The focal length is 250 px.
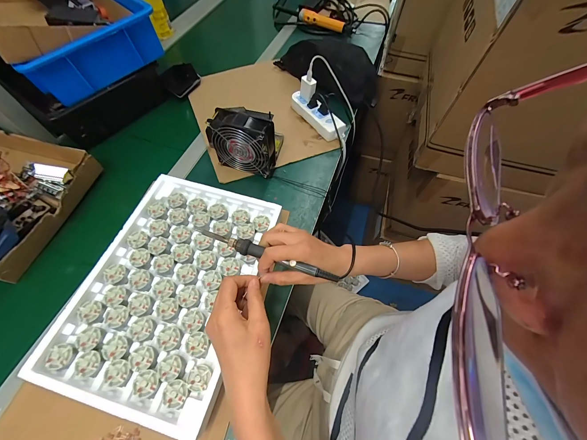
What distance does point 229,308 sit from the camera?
27.3cm

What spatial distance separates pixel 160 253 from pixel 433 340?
40.1 centimetres

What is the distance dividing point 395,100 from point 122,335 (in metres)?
0.953

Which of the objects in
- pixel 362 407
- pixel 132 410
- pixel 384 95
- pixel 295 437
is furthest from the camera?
pixel 384 95

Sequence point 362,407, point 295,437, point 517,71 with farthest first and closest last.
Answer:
point 295,437, point 517,71, point 362,407

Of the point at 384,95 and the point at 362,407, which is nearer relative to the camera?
the point at 362,407

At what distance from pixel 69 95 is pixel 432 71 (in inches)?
34.46

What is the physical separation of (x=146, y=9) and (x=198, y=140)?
27.1 centimetres

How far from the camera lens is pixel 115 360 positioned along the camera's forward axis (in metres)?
0.338

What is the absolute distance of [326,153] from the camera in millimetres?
588

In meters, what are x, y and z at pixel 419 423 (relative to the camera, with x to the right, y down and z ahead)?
(0.102, 0.165, 0.202)

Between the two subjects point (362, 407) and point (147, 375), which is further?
point (147, 375)

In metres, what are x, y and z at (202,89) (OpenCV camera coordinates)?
(-0.254, -0.364, 0.692)

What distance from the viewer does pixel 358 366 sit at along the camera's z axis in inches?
13.26

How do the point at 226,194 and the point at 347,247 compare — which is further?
the point at 226,194

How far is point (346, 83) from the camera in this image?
63.3 centimetres

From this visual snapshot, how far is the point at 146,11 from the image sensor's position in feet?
1.688

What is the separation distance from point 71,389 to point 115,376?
49 mm

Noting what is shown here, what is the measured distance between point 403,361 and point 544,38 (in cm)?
44.5

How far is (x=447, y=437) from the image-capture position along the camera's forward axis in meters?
0.179

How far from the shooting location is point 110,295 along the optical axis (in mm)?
375

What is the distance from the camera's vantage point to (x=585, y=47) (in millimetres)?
318

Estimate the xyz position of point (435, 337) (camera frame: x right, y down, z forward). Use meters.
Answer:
(0.140, 0.116, 0.246)
